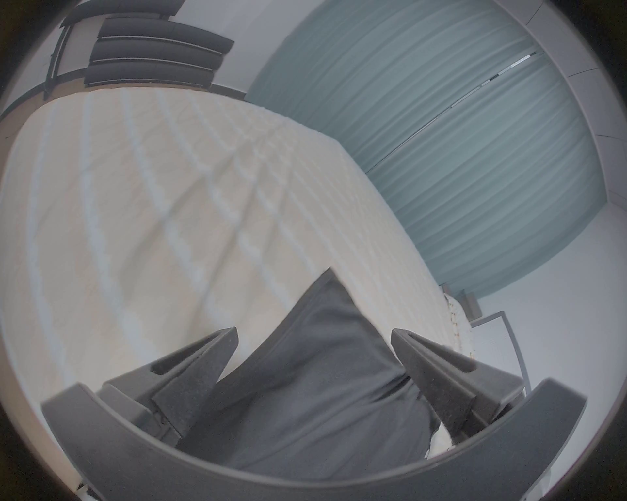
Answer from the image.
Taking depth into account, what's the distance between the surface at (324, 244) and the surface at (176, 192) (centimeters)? 25 cm
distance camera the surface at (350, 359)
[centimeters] 21 cm
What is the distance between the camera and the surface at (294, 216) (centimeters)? 30 cm
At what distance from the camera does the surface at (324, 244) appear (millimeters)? 319 mm
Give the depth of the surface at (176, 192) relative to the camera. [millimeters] 161 mm
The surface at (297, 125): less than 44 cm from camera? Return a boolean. false
